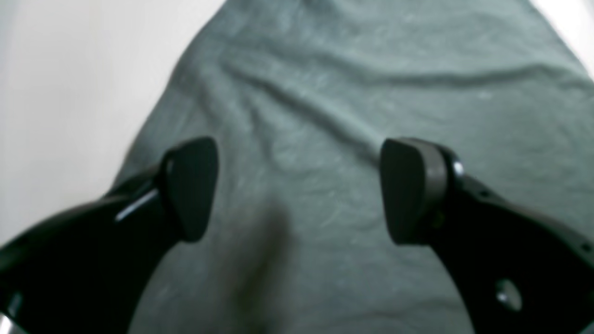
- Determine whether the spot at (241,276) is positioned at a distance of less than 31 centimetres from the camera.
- Yes
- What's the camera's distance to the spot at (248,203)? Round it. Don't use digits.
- Sixteen centimetres
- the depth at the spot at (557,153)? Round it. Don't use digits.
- Twenty-six centimetres
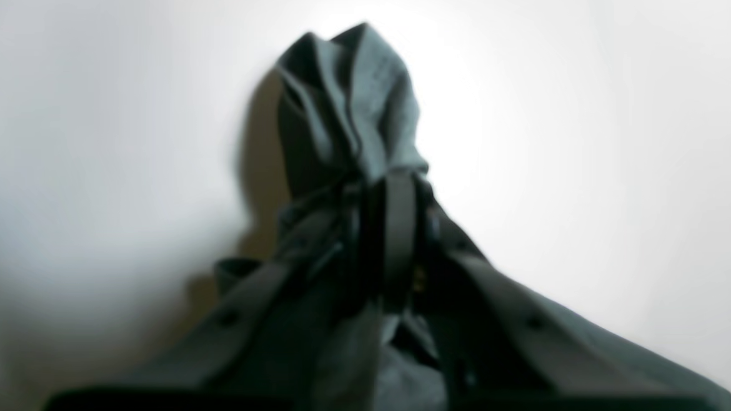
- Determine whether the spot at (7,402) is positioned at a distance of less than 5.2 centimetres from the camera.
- No
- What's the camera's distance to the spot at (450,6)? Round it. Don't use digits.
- Eighteen centimetres
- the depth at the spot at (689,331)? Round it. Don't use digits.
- Twenty-six centimetres
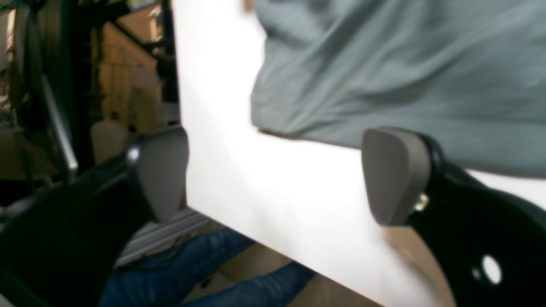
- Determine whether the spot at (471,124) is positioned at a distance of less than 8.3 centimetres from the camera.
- No
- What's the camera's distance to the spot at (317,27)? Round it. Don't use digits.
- Twenty centimetres
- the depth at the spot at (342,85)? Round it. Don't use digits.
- Eighteen centimetres
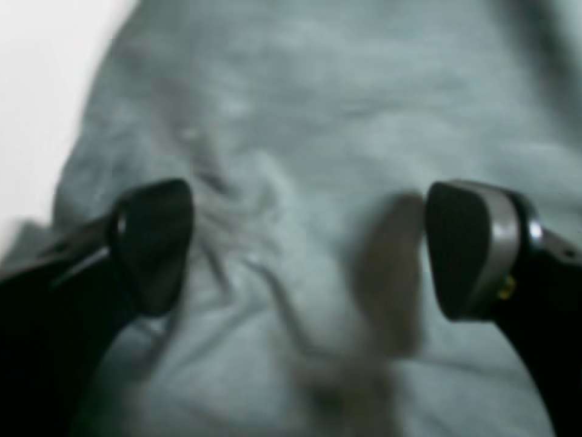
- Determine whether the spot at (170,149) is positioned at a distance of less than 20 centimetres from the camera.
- Yes
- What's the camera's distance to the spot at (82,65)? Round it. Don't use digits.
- Twelve centimetres
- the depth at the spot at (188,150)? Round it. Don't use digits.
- Ten centimetres
